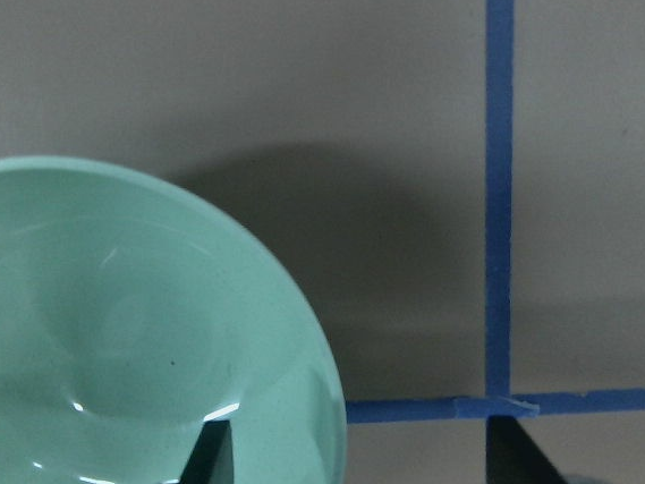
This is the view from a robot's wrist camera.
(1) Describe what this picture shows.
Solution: A pale green bowl sits on a grey surface marked with strips of blue tape, with dark gripper fingers visible at the bottom edge.
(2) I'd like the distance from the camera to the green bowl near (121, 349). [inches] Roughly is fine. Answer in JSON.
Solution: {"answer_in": 8}
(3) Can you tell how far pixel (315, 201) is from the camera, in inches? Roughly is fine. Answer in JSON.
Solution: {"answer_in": 8}
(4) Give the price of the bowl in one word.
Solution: Unknown
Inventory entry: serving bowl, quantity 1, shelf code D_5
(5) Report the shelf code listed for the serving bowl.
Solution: Shelf code D_5
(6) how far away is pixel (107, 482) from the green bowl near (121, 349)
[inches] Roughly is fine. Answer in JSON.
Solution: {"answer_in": 2}
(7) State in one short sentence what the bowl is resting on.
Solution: The bowl is on a grey surface.
